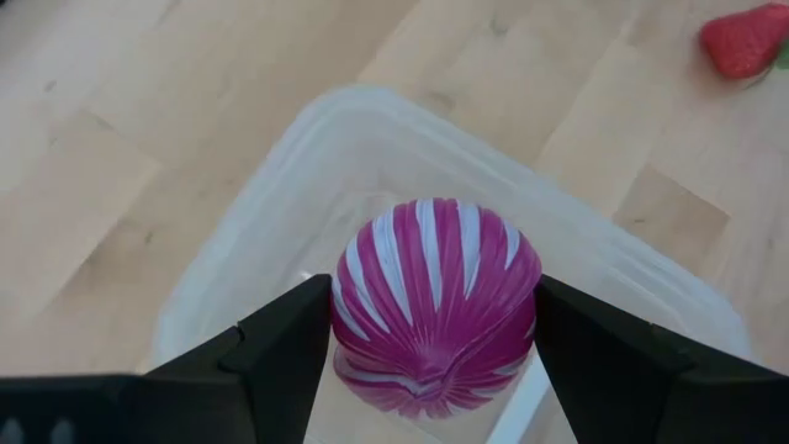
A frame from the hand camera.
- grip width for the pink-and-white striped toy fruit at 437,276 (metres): 0.049
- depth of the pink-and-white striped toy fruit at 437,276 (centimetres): 8.9
